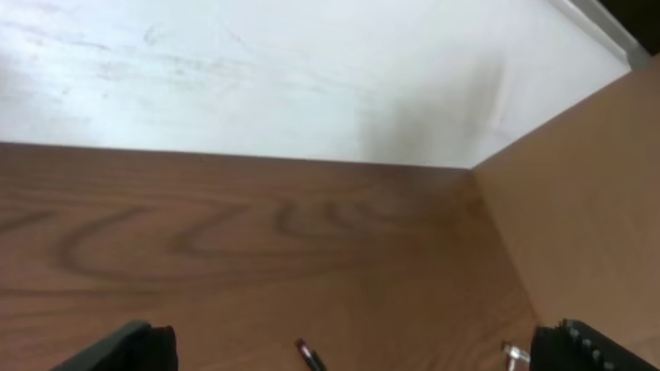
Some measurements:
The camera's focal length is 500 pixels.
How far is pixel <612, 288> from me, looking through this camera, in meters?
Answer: Pixel <612, 288> has a depth from the camera of 0.838 m.
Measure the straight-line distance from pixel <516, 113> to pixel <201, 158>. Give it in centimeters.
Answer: The distance from pixel <516, 113> to pixel <201, 158> is 52.7 cm.
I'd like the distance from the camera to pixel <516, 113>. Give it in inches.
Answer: The camera sees pixel <516, 113> at a depth of 31.9 in.
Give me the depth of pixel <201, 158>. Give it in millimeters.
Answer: Seen from the camera, pixel <201, 158> lies at a depth of 568 mm.
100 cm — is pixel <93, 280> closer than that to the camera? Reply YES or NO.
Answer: YES
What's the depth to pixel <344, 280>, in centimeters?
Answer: Along the camera's viewing axis, pixel <344, 280> is 62.9 cm out.
